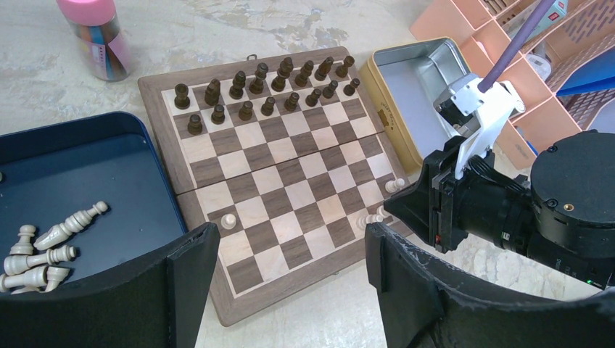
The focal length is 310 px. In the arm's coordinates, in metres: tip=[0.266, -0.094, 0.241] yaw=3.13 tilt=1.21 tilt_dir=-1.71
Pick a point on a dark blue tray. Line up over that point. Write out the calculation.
Dark blue tray: at (80, 162)
Where the gripper would land: (241, 263)
Error right in the picture: about -0.172 m
Error up in the picture: about 0.098 m
Picture right, in the arm's axes = (cos(yaw), sin(yaw)) = (cos(3.13), sin(3.13)) = (-1.000, 0.012)
Picture up, in the arm's axes = (-sin(yaw), cos(yaw)) = (-0.012, -1.000)
Move = error right * picture right + error up * picture up = -0.172 * (-1.000, 0.012) + 0.098 * (-0.012, -1.000) = (0.171, -0.100) m
New position = tip + move = (0.266, -0.094) + (0.171, -0.100) = (0.437, -0.194) m
Distance to move = sqrt(0.171^2 + (-0.100)^2) = 0.198 m
Lined up already (within 0.02 m)? 0.198 >= 0.02, so no
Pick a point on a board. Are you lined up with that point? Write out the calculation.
Board: at (289, 170)
Where the gripper would land: (241, 263)
Error right in the picture: about 0.048 m
Error up in the picture: about 0.111 m
Picture right, in the arm's axes = (cos(yaw), sin(yaw)) = (cos(3.13), sin(3.13)) = (-1.000, 0.012)
Picture up, in the arm's axes = (-sin(yaw), cos(yaw)) = (-0.012, -1.000)
Move = error right * picture right + error up * picture up = 0.048 * (-1.000, 0.012) + 0.111 * (-0.012, -1.000) = (-0.049, -0.110) m
New position = tip + move = (0.266, -0.094) + (-0.049, -0.110) = (0.217, -0.204) m
Distance to move = sqrt((-0.049)^2 + (-0.110)^2) = 0.120 m
Lined up (within 0.02 m)? 0.120 >= 0.02, so no
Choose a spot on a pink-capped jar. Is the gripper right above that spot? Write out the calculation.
Pink-capped jar: at (91, 14)
Where the gripper would land: (241, 263)
Error right in the picture: about -0.157 m
Error up in the picture: about 0.198 m
Picture right, in the arm's axes = (cos(yaw), sin(yaw)) = (cos(3.13), sin(3.13)) = (-1.000, 0.012)
Picture up, in the arm's axes = (-sin(yaw), cos(yaw)) = (-0.012, -1.000)
Move = error right * picture right + error up * picture up = -0.157 * (-1.000, 0.012) + 0.198 * (-0.012, -1.000) = (0.155, -0.200) m
New position = tip + move = (0.266, -0.094) + (0.155, -0.200) = (0.421, -0.294) m
Distance to move = sqrt(0.155^2 + (-0.200)^2) = 0.253 m
Lined up (within 0.02 m)? 0.253 >= 0.02, so no
